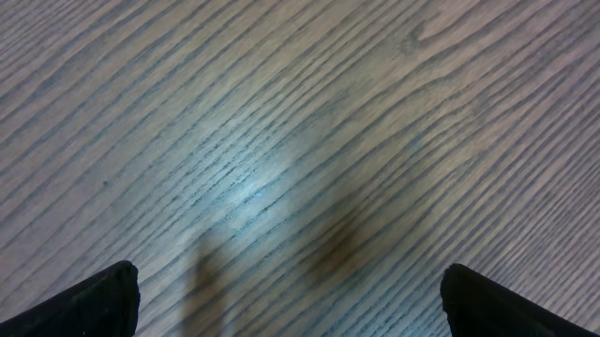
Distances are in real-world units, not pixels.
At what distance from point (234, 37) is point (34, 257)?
5.88 inches

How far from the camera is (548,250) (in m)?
0.148

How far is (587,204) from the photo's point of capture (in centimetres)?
15.2

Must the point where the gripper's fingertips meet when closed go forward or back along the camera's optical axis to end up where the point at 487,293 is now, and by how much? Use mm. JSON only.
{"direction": "back", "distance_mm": 21}

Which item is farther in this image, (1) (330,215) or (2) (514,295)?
(1) (330,215)

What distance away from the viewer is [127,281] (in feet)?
0.287

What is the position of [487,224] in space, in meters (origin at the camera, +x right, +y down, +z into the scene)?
(0.095, 0.028, 0.150)

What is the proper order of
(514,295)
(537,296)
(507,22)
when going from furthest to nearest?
(507,22) > (537,296) > (514,295)

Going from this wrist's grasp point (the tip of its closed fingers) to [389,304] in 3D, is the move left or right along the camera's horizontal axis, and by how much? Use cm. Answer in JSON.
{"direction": "right", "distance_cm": 4.4}

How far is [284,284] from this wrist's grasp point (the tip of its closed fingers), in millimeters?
56

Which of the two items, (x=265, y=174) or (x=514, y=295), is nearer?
(x=514, y=295)

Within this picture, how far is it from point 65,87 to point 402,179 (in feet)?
0.599

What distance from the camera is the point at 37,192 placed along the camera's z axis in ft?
0.497

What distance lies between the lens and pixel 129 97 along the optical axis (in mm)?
159

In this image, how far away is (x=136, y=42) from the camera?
0.163 metres

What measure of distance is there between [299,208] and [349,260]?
0.035m

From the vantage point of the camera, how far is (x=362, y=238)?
149mm

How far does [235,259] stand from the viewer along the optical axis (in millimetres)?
147

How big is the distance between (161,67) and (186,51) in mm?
16

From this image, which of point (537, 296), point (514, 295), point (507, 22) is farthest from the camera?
point (507, 22)

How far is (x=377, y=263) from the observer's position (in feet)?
0.483

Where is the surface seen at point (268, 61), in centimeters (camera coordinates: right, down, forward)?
(-1.5, -5.7, 16.2)

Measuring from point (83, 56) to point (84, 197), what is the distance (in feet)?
0.250

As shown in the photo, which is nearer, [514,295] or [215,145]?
[514,295]

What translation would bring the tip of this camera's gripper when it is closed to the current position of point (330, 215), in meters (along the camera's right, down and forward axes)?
(0.017, -0.011, 0.056)

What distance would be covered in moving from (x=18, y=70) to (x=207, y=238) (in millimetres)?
136

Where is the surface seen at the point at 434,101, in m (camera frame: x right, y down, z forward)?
(0.072, -0.035, 0.159)
